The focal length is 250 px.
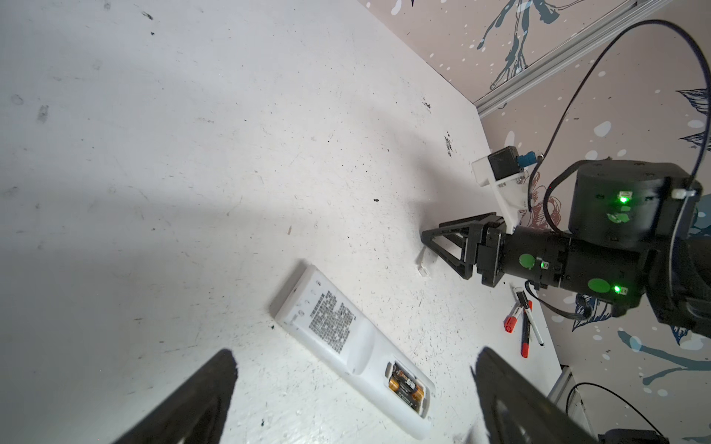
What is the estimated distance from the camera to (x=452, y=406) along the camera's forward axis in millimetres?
294

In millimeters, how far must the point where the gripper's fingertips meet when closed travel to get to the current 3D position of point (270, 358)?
114

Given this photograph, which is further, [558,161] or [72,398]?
[558,161]

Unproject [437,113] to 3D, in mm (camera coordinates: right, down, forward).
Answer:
(183, -212, 549)

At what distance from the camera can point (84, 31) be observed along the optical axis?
16.5 cm

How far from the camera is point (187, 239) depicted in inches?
6.63

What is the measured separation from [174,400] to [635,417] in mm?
872

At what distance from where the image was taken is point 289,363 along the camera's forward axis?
18.7 cm

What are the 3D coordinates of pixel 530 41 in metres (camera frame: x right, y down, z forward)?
(0.458, -0.423, 0.646)

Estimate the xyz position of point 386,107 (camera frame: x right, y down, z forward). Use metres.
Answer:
(0.053, -0.165, 0.405)

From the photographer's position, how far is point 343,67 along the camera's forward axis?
357 mm

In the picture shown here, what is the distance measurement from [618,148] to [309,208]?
0.759 meters

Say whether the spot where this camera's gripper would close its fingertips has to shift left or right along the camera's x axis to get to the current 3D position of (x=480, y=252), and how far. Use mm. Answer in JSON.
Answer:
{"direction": "right", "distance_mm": 147}

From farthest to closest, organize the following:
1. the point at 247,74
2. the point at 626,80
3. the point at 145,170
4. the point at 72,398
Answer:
the point at 626,80 > the point at 247,74 > the point at 145,170 > the point at 72,398

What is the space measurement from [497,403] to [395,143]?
350mm

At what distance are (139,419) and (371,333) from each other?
0.157 metres

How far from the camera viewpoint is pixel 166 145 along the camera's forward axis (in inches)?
6.96

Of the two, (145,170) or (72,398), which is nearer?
(72,398)

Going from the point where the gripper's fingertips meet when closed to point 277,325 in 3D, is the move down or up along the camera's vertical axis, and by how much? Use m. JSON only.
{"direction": "down", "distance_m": 0.027}

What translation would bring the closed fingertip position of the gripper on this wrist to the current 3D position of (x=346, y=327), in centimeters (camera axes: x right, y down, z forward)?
(-0.6, 3.5, 11.3)

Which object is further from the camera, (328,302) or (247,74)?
(247,74)

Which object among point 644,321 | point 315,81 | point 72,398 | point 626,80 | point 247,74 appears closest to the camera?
point 72,398

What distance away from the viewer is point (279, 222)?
216 millimetres

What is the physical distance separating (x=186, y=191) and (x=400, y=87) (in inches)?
16.07

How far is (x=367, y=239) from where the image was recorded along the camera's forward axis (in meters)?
0.284

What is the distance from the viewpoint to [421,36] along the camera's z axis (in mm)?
587

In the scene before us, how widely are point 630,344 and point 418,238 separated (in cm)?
59.8
